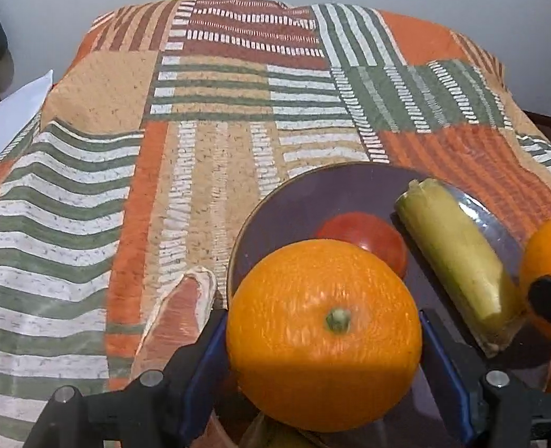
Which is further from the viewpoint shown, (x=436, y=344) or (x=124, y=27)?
(x=124, y=27)

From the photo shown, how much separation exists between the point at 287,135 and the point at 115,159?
0.148m

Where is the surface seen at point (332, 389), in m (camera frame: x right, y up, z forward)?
(0.015, -0.046, 0.081)

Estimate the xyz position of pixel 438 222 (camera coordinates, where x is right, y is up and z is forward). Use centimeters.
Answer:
(9.2, 0.1, 16.8)

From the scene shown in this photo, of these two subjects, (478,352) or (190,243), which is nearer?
(478,352)

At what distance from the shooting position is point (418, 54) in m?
0.368

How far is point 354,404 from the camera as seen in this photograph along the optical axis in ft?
0.267

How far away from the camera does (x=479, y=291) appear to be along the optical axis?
0.142 m

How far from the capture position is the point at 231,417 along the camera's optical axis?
12.4cm

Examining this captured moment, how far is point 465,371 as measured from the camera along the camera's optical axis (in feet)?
0.226

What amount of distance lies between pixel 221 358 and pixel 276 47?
14.72 inches

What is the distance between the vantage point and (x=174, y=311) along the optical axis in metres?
0.133

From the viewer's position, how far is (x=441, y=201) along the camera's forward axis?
0.172 metres

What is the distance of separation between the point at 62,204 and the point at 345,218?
190 mm

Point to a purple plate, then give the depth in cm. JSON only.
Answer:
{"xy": [303, 202], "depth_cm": 19.2}

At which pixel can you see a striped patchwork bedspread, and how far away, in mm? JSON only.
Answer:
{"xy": [114, 153], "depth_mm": 237}

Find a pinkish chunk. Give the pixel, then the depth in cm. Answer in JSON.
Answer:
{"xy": [178, 312], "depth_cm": 13.2}

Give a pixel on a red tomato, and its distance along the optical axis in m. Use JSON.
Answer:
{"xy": [370, 236], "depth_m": 0.140}

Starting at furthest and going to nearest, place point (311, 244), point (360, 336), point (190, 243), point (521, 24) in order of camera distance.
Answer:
point (521, 24), point (190, 243), point (311, 244), point (360, 336)

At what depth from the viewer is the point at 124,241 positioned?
18.2 cm

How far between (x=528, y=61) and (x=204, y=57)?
69.65 inches
